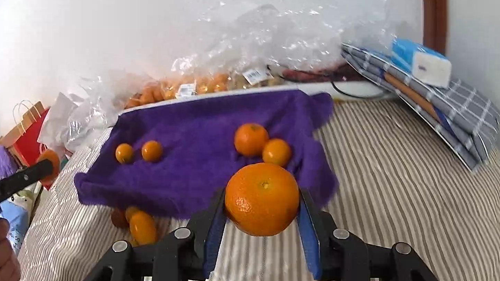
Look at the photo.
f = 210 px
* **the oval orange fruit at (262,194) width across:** 3.7 cm
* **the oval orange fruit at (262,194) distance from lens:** 9.9 cm
